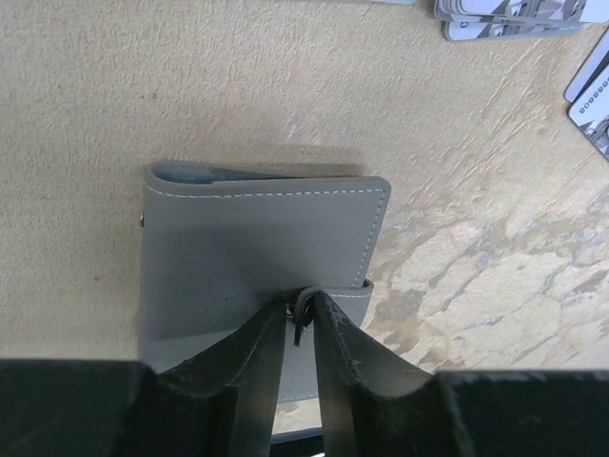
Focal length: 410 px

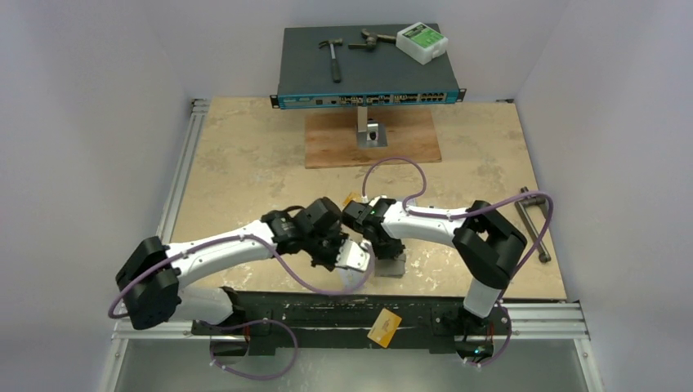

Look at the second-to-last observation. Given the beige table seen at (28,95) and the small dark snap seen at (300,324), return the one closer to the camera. beige table
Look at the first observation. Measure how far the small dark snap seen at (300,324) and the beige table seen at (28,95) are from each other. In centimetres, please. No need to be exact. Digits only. 11
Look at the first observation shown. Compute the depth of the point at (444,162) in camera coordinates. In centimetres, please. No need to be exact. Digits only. 15
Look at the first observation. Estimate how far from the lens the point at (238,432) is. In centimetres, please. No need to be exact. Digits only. 8
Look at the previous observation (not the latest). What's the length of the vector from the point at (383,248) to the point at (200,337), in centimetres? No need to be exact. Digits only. 8
